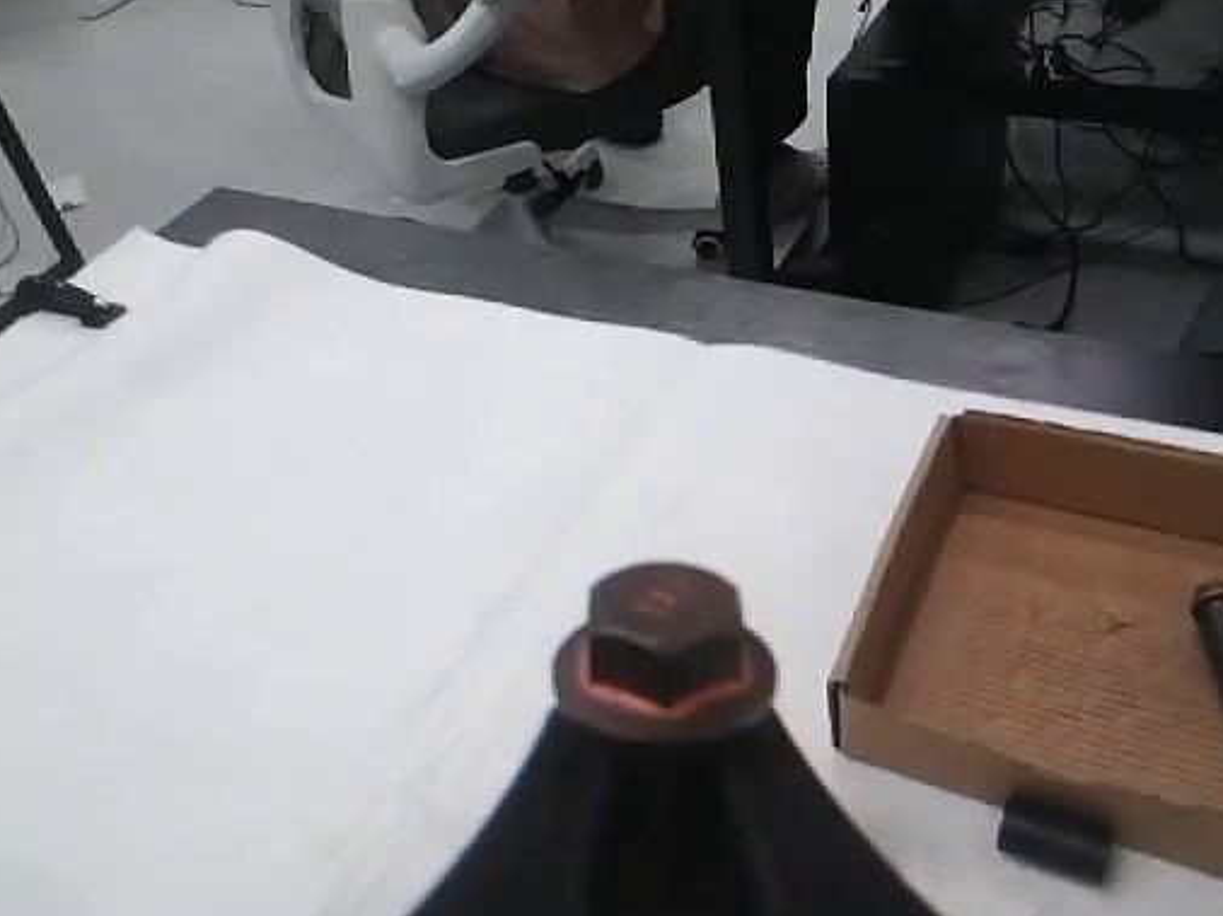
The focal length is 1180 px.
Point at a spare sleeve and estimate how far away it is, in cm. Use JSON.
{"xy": [1062, 837], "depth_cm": 38.3}
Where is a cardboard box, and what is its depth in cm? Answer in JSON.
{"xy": [1093, 453], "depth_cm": 48.5}
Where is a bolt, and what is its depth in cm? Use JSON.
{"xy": [663, 656], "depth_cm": 10.1}
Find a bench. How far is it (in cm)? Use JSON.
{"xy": [250, 491], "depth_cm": 57.5}
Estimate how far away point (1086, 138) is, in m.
2.07
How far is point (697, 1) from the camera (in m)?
1.37
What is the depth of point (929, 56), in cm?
161.9
